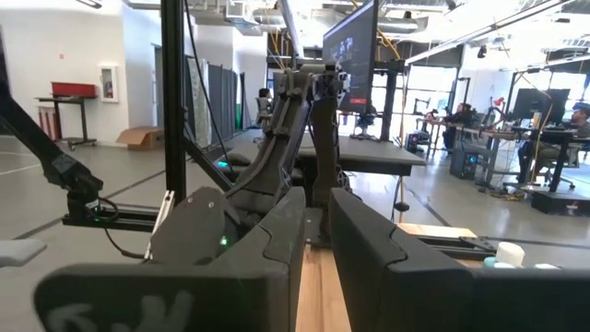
How far does the surface at (455, 120) lie from the point of view of this shot? In metres, please. Number only.

4.94

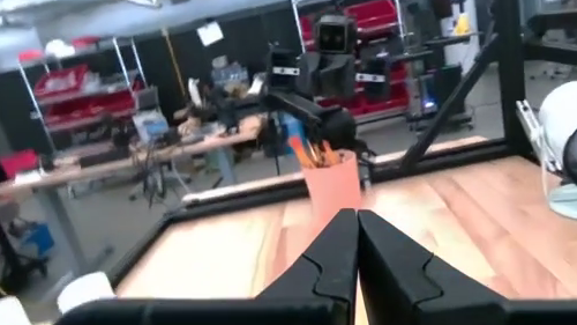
How far does the surface at (150, 73) lie from the point of view of this shot? In metres, please. Number only.

4.94

